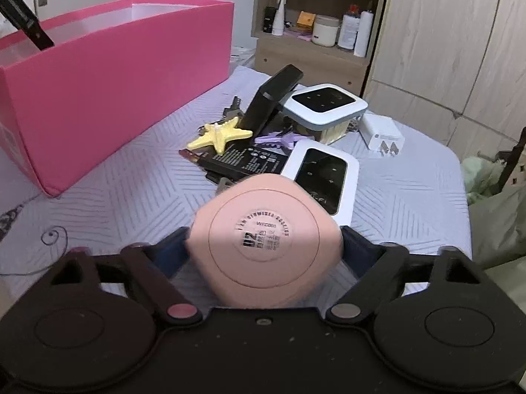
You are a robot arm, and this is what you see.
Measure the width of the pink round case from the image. Approx. 0.058 m
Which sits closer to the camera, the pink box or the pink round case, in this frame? The pink round case
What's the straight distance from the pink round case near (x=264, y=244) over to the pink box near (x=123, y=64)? Approx. 0.171 m
